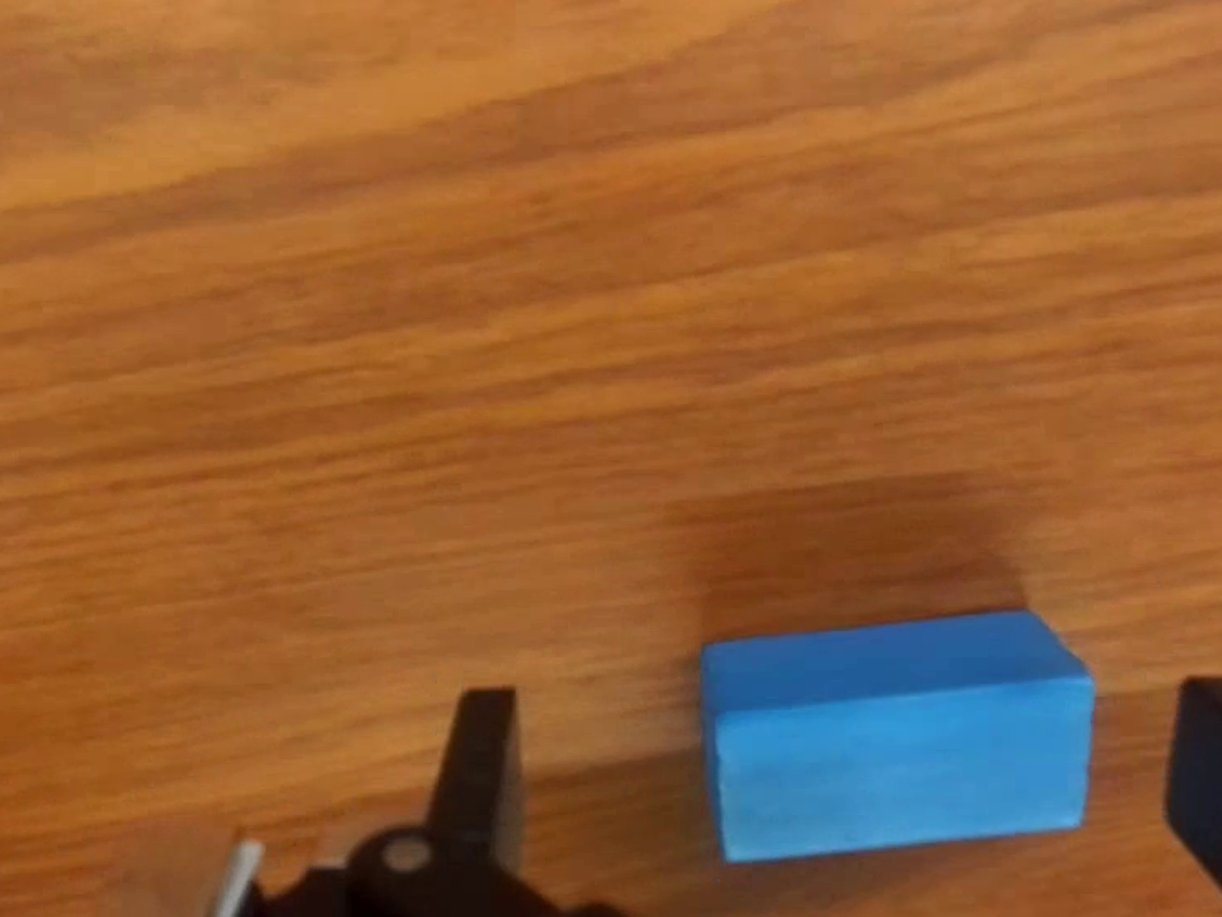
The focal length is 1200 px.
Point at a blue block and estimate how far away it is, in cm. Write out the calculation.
Position in the image: (899, 733)
Opposite edges: (707, 754), (1091, 714)
Size in pixels = sqrt((1091 - 707)^2 + (754 - 714)^2) = 386 px
True size: about 6.0 cm
Depth = focal length * true size / size in pixels = 1200 * 6.0 / 386 = 18.7 cm
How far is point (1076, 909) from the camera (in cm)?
24.1
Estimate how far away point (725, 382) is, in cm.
19.7
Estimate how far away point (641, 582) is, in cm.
21.0
